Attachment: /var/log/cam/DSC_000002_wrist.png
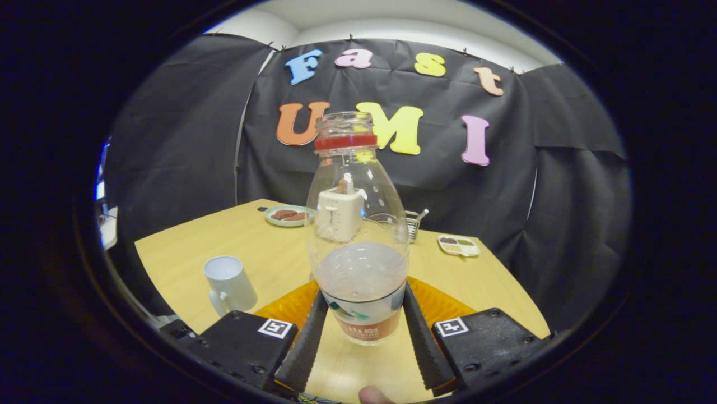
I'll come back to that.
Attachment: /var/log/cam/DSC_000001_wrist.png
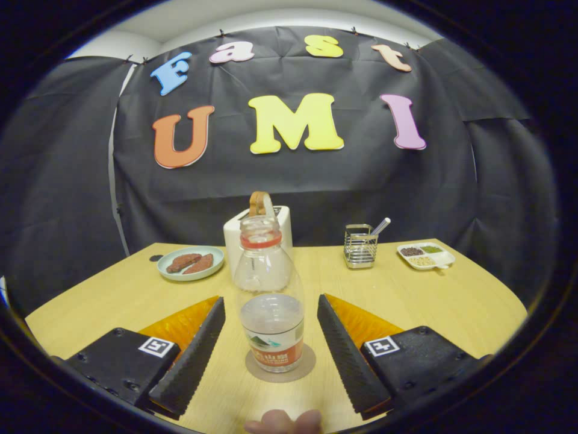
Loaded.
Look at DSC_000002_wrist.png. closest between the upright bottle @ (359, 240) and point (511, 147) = the upright bottle @ (359, 240)
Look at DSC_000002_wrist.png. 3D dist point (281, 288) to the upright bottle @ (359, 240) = 35.2 cm
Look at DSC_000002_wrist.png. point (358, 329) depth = 11.5 cm
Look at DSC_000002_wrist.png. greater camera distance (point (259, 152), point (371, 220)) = point (259, 152)
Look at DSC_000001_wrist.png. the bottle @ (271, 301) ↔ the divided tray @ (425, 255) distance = 50.2 cm
